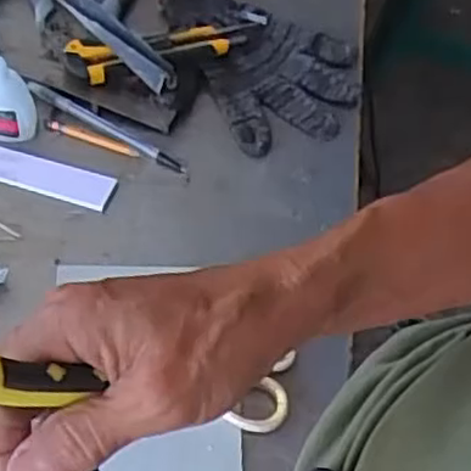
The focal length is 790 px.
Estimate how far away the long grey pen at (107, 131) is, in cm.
66.3
